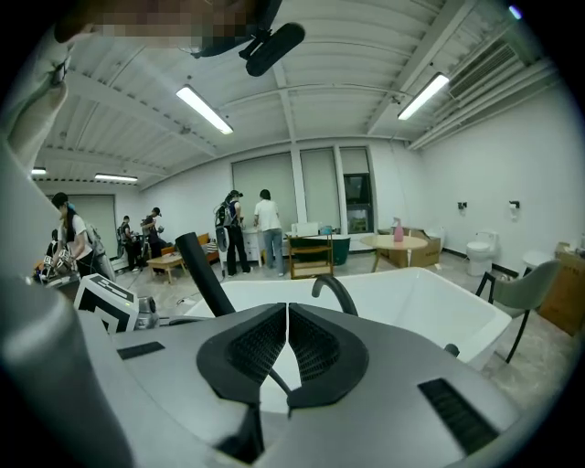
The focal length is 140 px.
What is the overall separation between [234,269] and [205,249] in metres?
0.893

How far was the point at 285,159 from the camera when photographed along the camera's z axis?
9.302 feet

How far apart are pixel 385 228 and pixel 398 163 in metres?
1.538

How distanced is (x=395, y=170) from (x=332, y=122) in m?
1.726

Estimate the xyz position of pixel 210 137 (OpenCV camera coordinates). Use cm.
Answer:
(-157.6, -192.3, 217.7)

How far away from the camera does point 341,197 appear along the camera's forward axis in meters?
2.764

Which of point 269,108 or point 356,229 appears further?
point 356,229

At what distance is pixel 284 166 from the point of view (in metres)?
2.863

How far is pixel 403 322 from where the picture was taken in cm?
64.5

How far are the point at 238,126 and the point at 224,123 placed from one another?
584 millimetres

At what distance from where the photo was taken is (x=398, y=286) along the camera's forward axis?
2.395 ft

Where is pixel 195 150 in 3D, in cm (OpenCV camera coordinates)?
(-213.5, -189.1, 245.0)

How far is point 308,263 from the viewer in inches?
88.50

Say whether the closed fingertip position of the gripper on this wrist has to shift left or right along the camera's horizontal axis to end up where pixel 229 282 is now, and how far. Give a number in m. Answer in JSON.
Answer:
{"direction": "left", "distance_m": 0.412}

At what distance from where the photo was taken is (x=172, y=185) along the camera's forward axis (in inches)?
121.22

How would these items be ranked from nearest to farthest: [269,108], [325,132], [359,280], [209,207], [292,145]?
[359,280] < [269,108] < [325,132] < [292,145] < [209,207]

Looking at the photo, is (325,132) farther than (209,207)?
No

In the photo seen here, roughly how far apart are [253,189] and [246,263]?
5.450 feet

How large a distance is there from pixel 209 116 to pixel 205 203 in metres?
2.131

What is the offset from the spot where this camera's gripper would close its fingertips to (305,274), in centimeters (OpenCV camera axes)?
(23.9, 55.3, 191.9)

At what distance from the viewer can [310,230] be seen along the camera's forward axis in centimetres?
197.9

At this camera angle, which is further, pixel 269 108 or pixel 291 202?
pixel 291 202

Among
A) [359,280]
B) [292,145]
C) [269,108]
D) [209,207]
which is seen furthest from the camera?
[209,207]

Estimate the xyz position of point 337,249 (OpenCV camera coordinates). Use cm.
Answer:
(81.0, 24.9, 227.9)

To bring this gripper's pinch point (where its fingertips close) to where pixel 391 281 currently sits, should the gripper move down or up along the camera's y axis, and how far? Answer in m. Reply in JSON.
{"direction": "down", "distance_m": 0.247}

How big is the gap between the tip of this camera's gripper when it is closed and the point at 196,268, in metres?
0.117

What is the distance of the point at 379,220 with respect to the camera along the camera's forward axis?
266.5 cm
